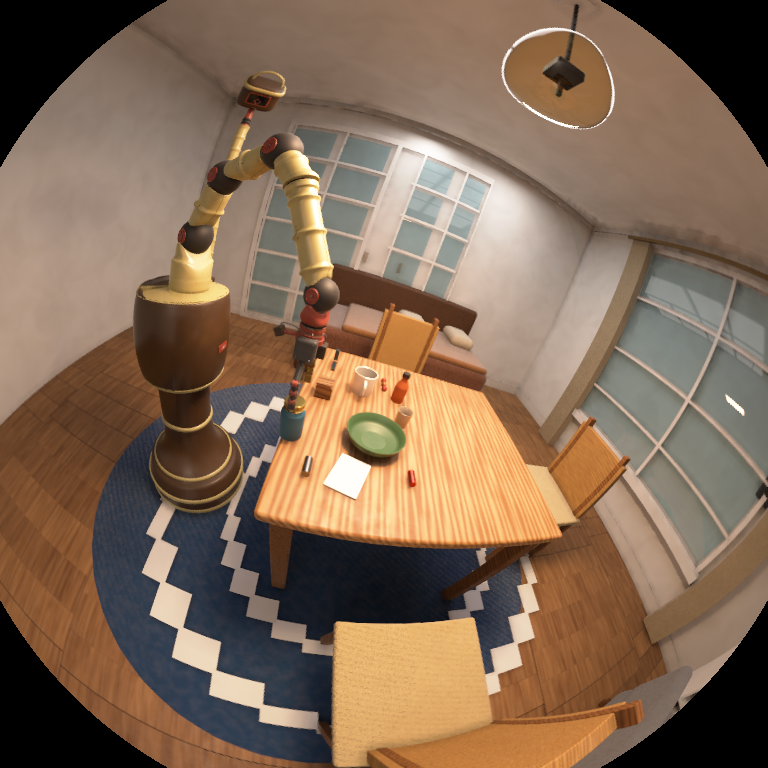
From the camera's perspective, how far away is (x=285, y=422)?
662mm

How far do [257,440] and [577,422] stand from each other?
3.312 metres

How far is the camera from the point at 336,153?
7.264 ft

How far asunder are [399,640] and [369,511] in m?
0.435

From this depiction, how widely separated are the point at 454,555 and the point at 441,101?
366.1 cm

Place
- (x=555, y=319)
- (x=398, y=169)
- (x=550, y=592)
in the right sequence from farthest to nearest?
(x=555, y=319) → (x=398, y=169) → (x=550, y=592)

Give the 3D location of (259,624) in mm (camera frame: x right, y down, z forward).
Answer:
(-502, 970, 672)

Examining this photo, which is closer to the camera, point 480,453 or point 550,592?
point 480,453

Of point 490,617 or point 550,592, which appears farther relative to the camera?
point 550,592

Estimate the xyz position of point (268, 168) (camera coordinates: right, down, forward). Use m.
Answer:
(-0.306, -0.571, 0.493)

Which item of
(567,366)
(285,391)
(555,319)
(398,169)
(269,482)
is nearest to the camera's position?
(269,482)

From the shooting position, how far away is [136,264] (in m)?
1.730

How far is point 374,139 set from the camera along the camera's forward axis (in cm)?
214.1

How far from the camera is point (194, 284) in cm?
66.2

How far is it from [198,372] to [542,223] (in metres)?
3.924

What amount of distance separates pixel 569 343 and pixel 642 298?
128.0cm

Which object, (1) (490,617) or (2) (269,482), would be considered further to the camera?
(1) (490,617)

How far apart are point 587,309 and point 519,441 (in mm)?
2018

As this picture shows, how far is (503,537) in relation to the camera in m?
0.617

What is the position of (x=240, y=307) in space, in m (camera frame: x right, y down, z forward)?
(-1.897, -1.011, 3.062)

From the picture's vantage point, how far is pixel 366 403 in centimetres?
99.2

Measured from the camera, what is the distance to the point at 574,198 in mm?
2160

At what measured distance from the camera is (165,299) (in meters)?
0.593
